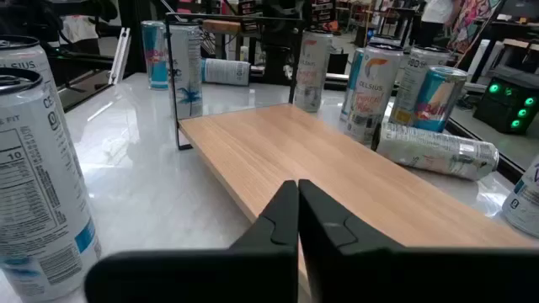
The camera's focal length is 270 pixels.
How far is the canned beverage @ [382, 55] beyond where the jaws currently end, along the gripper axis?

32.0 centimetres

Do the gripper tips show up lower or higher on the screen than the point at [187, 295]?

higher

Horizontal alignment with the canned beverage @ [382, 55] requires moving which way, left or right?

right

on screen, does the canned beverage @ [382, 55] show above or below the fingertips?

above

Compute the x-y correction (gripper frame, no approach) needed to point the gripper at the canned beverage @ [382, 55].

15.5 centimetres to the right and 4.6 centimetres up

